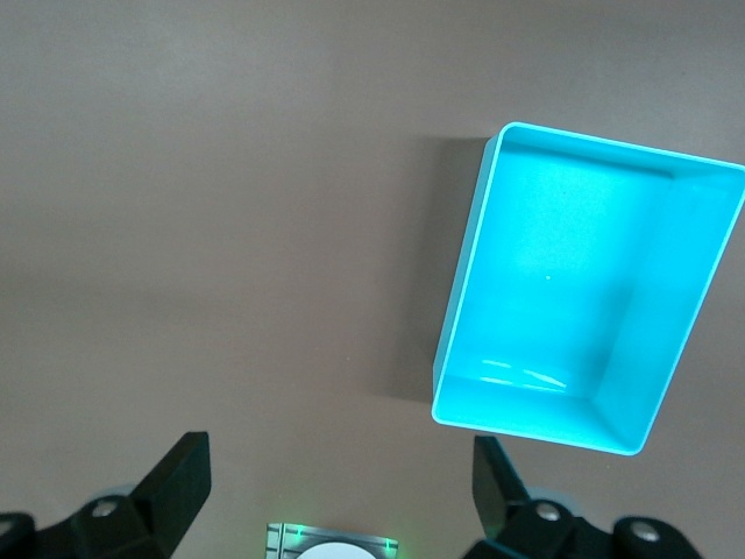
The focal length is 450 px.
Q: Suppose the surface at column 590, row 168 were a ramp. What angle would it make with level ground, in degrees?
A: 1°
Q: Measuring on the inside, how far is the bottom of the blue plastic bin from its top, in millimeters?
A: 112mm
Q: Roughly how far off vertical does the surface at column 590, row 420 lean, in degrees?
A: 3°
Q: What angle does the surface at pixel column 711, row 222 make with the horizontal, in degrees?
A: 88°
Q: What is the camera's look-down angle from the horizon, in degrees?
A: 74°
